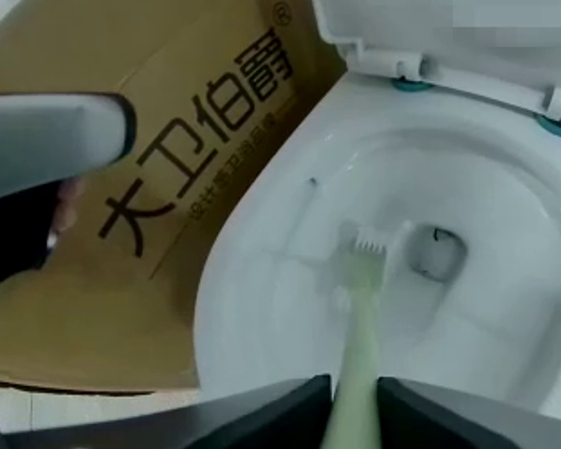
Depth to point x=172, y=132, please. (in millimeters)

Roughly 317 mm from the viewpoint.

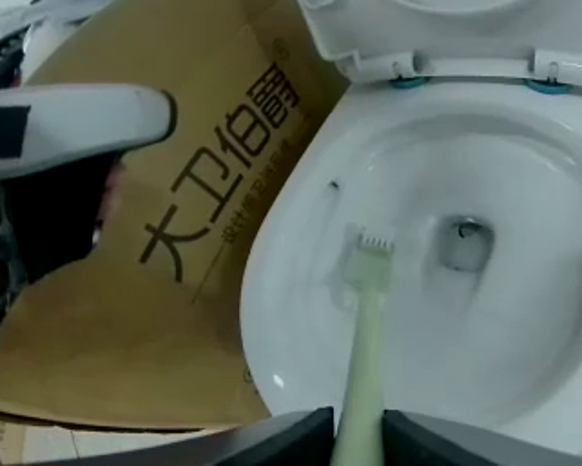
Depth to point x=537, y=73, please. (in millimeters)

Roughly 189 mm from the viewpoint.

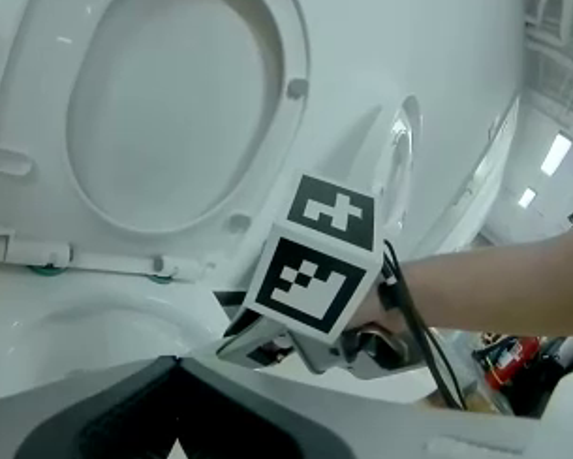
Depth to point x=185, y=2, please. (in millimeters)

Roughly 217 mm from the viewpoint.

